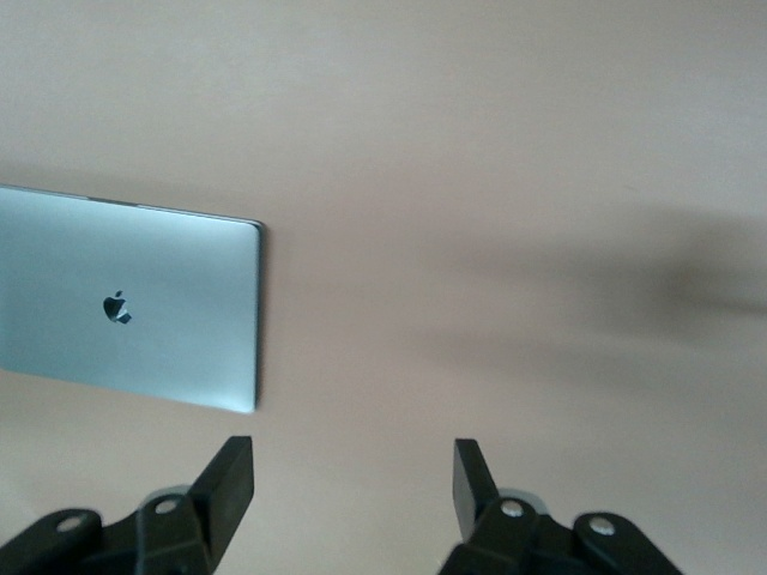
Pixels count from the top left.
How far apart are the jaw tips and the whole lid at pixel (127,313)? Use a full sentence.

The straight-line distance between the gripper tips and the whole lid at pixel (127,313) is 411mm.

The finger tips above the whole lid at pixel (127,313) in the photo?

No.

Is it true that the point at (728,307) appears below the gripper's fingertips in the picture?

No.

